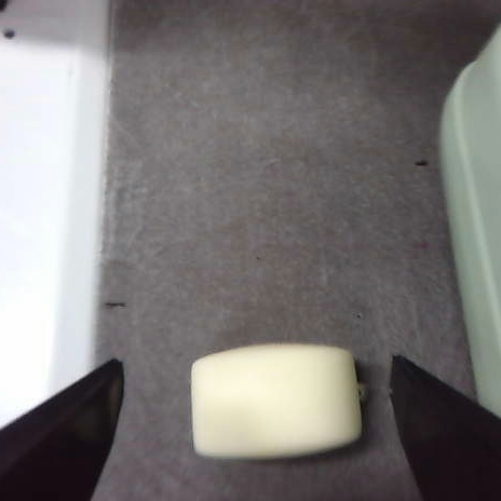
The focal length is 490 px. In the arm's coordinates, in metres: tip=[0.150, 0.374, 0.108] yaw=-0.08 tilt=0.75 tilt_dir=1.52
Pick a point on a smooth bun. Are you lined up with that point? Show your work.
Smooth bun: at (275, 401)
Spot straight below the gripper: (261, 393)
Offset right in the picture ≈ 0.005 m
Offset up in the picture ≈ -0.003 m
Picture right, in the arm's axes = (cos(yaw), sin(yaw)) = (cos(-0.08), sin(-0.08)) = (0.997, -0.080)
Picture up, in the arm's axes = (-sin(yaw), cos(yaw)) = (0.080, 0.997)
Move = offset right × picture right + offset up × picture up = 0.005 × (0.997, -0.080) + (-0.003) × (0.080, 0.997) = (0.005, -0.003) m
Target = tip + move = (0.150, 0.374) + (0.005, -0.003) = (0.155, 0.371) m
Distance to move = √(0.005² + (-0.003)²) = 0.006 m
Lined up (within 0.02 m)? 0.006 < 0.02, so yes
